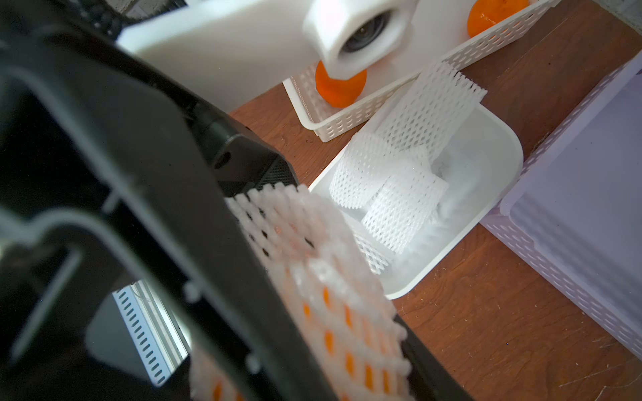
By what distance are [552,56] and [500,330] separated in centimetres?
34.1

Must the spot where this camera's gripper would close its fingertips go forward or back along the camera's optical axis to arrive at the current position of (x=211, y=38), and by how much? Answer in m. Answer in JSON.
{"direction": "back", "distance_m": 0.021}

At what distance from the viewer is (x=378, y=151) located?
0.848 ft

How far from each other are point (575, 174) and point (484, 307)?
19.2 centimetres

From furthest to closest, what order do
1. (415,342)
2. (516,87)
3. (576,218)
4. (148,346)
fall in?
(148,346), (516,87), (576,218), (415,342)

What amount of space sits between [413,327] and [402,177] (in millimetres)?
193

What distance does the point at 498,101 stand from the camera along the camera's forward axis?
307 millimetres

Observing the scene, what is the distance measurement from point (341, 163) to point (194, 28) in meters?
0.224

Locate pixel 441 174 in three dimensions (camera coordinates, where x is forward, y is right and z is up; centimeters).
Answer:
(31.0, 18.1, 2.8)

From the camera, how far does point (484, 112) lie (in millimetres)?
255

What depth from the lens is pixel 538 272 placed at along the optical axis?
0.278 m

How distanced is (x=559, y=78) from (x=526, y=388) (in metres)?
0.369

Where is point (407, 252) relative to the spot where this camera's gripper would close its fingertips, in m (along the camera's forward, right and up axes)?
(0.208, 0.131, -0.020)

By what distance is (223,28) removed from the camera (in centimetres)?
7.3

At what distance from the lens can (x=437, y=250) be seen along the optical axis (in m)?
0.256

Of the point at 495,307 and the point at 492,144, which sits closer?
the point at 492,144

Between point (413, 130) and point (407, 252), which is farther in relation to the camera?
point (407, 252)

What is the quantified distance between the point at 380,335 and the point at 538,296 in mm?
350

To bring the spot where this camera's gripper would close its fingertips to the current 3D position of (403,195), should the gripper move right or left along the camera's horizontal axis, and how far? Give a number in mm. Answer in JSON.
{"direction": "right", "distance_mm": 110}

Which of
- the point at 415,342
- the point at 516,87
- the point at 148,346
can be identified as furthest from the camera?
the point at 148,346

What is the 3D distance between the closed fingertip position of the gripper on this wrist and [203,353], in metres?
0.050

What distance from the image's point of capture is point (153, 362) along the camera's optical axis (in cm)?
37.7

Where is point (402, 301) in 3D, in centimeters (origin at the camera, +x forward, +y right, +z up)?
(31.1, 12.7, -13.5)

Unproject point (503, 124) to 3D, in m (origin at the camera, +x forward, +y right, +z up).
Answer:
(0.249, 0.214, 0.075)

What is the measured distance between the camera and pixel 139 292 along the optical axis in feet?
1.306

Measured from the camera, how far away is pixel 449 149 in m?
0.307
